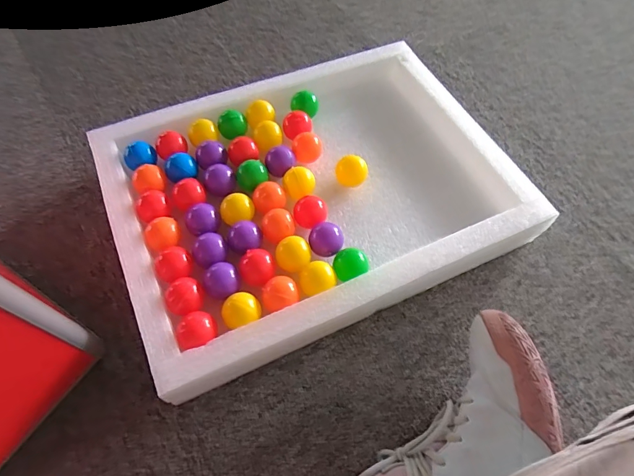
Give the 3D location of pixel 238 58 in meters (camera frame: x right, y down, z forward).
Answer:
(-0.124, -0.285, 0.645)

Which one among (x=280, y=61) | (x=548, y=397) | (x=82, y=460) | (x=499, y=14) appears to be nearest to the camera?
(x=548, y=397)

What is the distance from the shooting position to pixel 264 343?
0.36 metres

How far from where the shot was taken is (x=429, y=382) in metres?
0.41

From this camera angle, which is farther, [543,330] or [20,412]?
[20,412]

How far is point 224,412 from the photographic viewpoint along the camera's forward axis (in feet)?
1.29

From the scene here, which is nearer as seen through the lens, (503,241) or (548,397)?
(548,397)

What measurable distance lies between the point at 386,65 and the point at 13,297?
498 millimetres

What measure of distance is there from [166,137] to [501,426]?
1.478 feet

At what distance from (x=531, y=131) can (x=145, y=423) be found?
609 mm

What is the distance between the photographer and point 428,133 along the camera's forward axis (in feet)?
1.69

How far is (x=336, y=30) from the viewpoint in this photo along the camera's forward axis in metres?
0.68

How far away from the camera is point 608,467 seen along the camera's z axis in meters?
0.24

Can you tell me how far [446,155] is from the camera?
497mm

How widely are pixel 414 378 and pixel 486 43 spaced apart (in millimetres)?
568

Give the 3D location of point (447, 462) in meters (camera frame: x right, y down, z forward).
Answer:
(0.102, 0.176, 0.321)

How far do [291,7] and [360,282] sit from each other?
0.55 m

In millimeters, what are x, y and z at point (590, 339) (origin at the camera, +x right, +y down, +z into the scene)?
(292, 109, 439)

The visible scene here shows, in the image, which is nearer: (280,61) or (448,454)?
(448,454)

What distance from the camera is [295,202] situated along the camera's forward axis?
0.45 m

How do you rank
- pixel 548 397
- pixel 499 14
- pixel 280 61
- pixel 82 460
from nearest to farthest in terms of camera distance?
pixel 548 397
pixel 82 460
pixel 280 61
pixel 499 14

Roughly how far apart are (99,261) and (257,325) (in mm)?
227

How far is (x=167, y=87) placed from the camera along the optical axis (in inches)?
23.98
